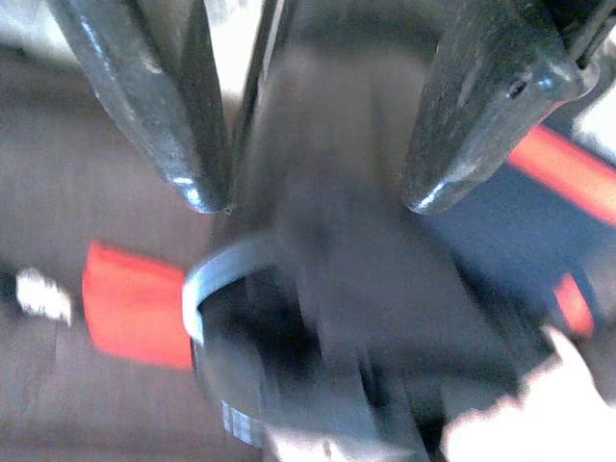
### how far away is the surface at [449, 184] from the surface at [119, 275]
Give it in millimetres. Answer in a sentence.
The 3D distance between the surface at [119, 275] and the surface at [449, 184] comes to 746 millimetres.

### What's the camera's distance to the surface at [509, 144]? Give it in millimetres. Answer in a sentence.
Seen from the camera, the surface at [509, 144] lies at a depth of 68 millimetres.

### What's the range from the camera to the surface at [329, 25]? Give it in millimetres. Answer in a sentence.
The distance from the camera to the surface at [329, 25] is 346 millimetres.

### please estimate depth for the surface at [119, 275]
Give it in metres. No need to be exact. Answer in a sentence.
Measured from the camera, the surface at [119, 275] is 0.72 metres away.

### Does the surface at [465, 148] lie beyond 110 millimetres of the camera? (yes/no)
No.

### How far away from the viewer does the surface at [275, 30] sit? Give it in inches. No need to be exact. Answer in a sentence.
From the viewpoint of this photo, the surface at [275, 30] is 15 inches away.

